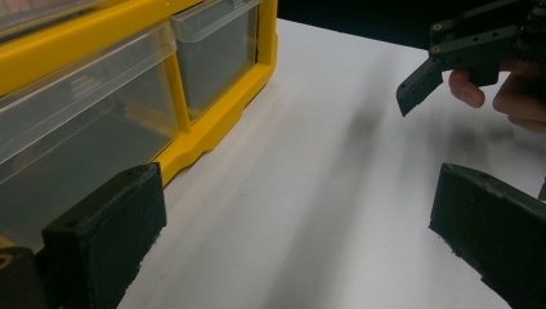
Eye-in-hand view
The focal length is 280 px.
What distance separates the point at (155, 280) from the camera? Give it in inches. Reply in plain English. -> The photo places the point at (155, 280) at a depth of 6.3 inches.
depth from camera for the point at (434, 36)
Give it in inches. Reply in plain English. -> From where the picture was taken, the point at (434, 36) is about 8.2 inches away.
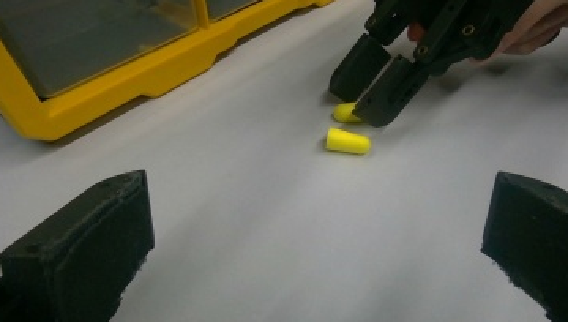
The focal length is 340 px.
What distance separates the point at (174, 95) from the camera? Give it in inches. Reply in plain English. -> The photo places the point at (174, 95) at a depth of 9.4 inches.
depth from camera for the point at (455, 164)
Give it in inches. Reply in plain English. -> From where the picture was taken, the point at (455, 164) is about 7.6 inches away.
